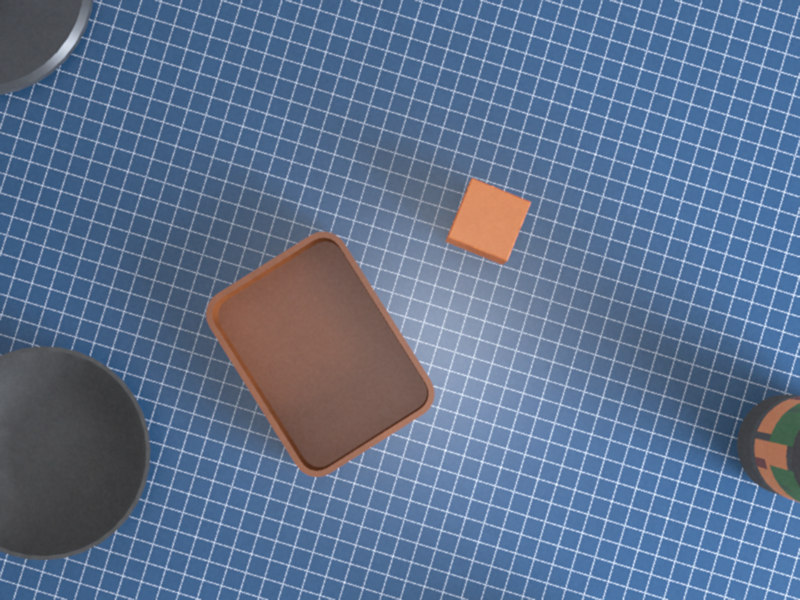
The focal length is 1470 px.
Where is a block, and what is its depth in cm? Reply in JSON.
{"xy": [488, 221], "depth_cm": 107.0}
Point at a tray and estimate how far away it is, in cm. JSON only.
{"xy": [320, 354], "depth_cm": 110.9}
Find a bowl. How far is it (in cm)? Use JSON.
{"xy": [66, 453], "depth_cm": 110.3}
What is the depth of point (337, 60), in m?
1.120
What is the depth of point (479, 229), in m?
1.070
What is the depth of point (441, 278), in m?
1.115
